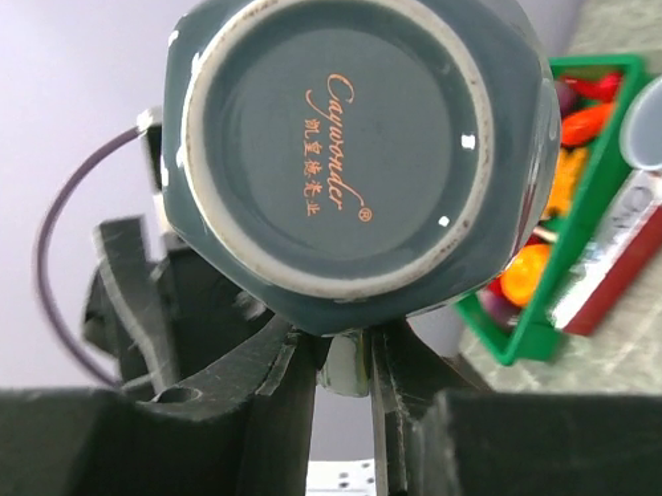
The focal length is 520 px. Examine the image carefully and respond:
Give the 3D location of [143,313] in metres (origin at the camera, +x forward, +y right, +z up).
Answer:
(0.223, -0.078, -0.027)

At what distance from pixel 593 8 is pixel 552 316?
1.509ft

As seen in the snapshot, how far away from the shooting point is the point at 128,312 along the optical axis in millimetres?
225

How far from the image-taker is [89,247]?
30.70 inches

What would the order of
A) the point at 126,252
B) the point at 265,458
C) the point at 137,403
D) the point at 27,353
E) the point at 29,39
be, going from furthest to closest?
the point at 27,353, the point at 29,39, the point at 126,252, the point at 265,458, the point at 137,403

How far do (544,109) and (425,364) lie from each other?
46 millimetres

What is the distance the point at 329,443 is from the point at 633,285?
0.57 metres

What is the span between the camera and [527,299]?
1.992 ft

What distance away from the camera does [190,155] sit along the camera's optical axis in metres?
0.07

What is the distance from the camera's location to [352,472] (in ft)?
1.87

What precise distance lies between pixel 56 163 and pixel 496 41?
791mm

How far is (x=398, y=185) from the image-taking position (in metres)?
0.07

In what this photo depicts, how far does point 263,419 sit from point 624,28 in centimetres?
74.5

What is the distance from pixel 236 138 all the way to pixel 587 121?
0.64m

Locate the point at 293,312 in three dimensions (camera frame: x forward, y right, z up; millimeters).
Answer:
(81, -6, -10)

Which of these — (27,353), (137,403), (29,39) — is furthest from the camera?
(27,353)

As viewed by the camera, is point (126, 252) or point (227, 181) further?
point (126, 252)

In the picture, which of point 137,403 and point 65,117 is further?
point 65,117

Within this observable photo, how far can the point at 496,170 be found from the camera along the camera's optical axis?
0.240 ft

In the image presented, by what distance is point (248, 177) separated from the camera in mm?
76

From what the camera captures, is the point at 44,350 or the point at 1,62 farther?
the point at 44,350

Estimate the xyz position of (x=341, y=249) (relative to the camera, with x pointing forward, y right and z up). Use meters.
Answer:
(0.076, 0.002, 0.000)

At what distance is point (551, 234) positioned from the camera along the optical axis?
64.7 centimetres
